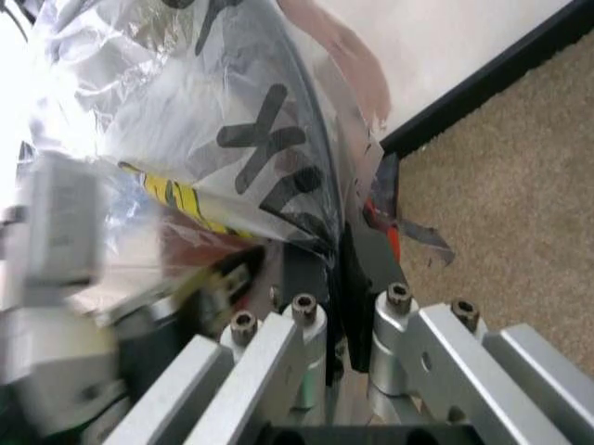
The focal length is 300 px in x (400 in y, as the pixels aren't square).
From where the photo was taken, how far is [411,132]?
1.519 feet

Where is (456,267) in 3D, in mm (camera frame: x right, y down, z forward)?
(220, 44, 407)

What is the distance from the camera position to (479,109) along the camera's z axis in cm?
44.0

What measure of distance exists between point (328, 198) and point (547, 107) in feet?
1.431

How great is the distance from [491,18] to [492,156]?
135mm

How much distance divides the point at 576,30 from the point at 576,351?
0.955 feet

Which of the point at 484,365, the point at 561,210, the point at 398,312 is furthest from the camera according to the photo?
the point at 561,210

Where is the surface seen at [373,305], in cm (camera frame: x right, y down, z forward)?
(2.5, 1.9, 9.3)

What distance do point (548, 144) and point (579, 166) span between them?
0.038 m

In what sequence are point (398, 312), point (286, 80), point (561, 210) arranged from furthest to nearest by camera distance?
point (561, 210), point (286, 80), point (398, 312)

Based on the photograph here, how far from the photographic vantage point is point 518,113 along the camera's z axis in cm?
40.8

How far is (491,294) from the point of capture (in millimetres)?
373

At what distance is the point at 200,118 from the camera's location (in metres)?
0.118

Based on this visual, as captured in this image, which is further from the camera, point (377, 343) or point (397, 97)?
point (397, 97)

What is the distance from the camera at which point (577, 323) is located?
1.039ft

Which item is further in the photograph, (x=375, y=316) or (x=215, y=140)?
(x=215, y=140)

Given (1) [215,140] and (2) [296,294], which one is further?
(1) [215,140]

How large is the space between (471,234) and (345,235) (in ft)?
1.204

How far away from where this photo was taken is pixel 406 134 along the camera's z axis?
18.39 inches

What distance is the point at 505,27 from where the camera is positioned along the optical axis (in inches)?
14.37

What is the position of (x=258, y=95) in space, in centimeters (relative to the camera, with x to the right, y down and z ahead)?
(-1.3, -3.4, 10.8)

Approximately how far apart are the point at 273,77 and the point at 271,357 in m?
0.073

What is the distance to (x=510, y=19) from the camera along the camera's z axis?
358mm
